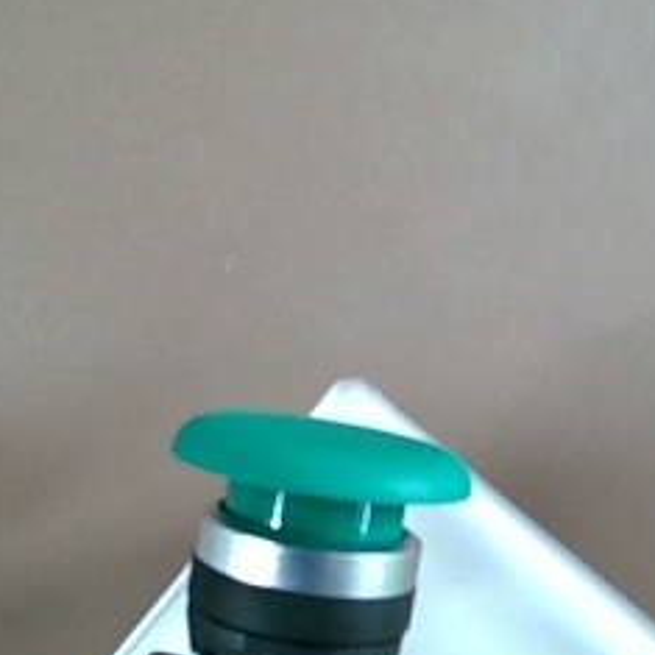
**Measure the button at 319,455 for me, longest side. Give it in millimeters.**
34

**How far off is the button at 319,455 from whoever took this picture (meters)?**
0.134

